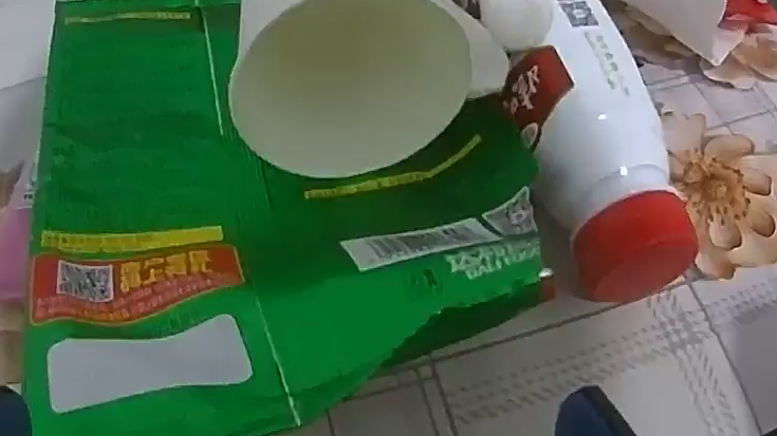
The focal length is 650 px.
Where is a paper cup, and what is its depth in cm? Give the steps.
Location: (352, 68)
Edges: (240, 32), (471, 62)
Apparent size = √((471 − 240)² + (62 − 32)²) = 233 px
Real size ≈ 6.8 cm
Depth = focal length × real size / apparent size = 650 × 6.8 / 233 = 19.0 cm
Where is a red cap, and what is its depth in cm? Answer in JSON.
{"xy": [634, 248], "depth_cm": 16.9}
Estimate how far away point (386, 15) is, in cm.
17.4
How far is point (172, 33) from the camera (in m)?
0.274
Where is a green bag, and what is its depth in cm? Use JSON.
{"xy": [211, 297], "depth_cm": 16.5}
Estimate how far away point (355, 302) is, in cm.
15.7
